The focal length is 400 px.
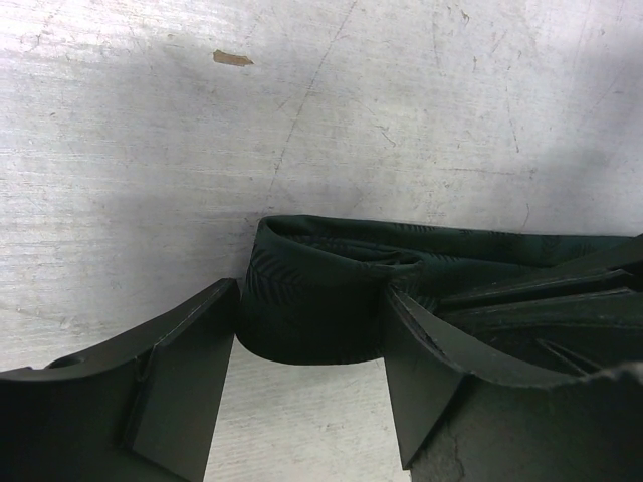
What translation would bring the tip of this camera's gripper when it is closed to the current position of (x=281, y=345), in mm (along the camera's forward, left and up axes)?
(-13, 8, -17)

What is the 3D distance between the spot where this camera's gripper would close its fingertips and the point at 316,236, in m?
0.021

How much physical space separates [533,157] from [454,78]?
6.1 cm

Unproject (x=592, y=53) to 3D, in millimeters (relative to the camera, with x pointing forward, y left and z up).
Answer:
(177, -123, 87)

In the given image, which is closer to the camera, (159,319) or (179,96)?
(159,319)

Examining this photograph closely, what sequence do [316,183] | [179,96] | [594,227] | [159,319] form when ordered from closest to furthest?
1. [159,319]
2. [179,96]
3. [316,183]
4. [594,227]

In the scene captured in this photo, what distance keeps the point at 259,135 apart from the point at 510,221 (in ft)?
0.433

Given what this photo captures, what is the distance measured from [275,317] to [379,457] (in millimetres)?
139

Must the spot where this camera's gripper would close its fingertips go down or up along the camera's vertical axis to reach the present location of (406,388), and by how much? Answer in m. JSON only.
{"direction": "down", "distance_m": 0.020}

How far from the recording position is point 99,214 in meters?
0.127

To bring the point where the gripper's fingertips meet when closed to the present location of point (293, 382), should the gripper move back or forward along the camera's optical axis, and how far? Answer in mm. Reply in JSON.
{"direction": "forward", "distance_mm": 32}

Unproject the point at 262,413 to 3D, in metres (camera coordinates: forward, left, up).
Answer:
(0.181, 0.026, -0.077)

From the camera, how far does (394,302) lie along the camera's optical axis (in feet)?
0.398

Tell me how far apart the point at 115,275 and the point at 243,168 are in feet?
0.190

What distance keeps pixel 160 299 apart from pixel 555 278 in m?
0.144

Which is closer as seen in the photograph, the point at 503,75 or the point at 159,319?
the point at 159,319

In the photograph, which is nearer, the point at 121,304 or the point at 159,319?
the point at 159,319

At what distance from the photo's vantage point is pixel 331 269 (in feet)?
0.435

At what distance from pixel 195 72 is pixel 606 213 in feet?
0.738

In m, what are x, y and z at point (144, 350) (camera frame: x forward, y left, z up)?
(0.081, 0.036, -0.022)

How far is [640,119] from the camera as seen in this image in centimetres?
20.3

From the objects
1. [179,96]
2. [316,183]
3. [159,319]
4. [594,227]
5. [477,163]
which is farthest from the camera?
[594,227]

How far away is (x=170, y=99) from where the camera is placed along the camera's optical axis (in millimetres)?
123

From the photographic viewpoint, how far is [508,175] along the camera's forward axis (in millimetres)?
184

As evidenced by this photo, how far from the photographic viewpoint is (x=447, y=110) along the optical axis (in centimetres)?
16.0

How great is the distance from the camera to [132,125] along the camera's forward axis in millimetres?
122

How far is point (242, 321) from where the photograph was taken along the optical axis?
142mm
